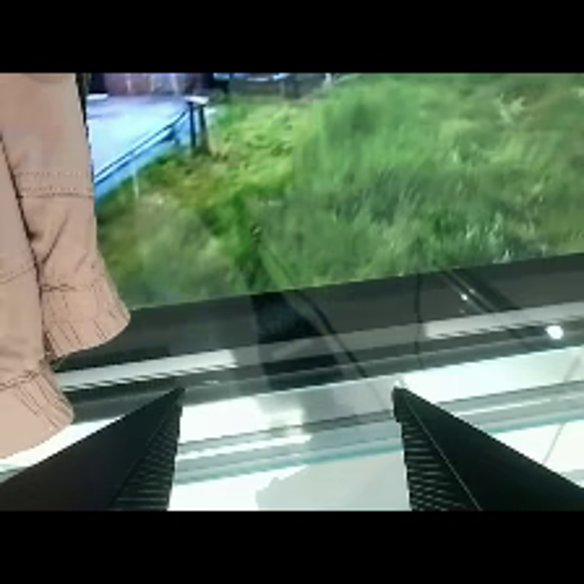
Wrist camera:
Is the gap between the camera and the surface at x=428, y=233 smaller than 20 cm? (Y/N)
N
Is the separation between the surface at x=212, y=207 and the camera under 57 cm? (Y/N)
Y
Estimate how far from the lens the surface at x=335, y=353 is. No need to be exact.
About 39 cm.
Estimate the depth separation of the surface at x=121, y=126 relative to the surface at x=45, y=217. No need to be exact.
Roughly 5 cm farther from the camera.
